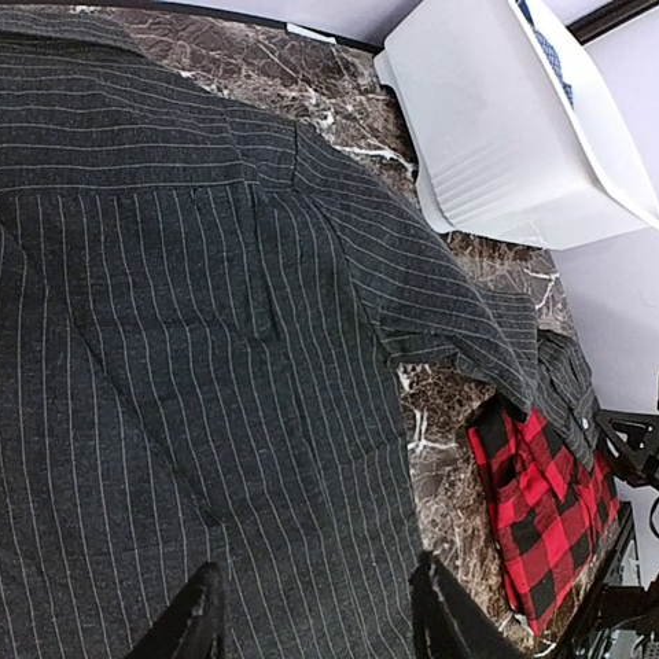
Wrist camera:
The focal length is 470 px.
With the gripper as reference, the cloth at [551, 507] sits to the right.
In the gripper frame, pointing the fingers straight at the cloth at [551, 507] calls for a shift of 23.0 cm to the right and 22.9 cm down.
